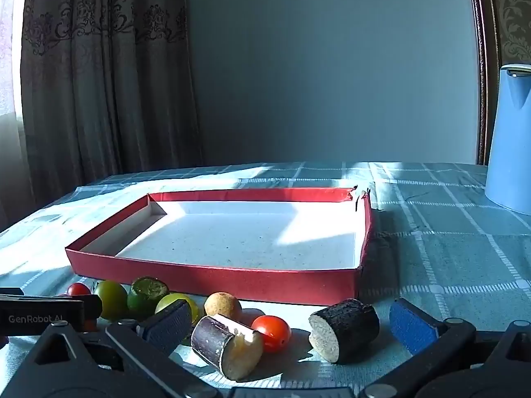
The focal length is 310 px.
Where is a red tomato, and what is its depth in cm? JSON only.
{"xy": [274, 330], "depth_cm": 19.0}
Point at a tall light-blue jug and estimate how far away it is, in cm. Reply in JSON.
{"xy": [525, 178], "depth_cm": 36.0}
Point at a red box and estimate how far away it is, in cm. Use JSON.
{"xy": [258, 245], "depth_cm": 33.7}
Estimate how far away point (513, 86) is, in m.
0.333
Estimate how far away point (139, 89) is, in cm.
111.1
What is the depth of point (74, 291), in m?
0.229
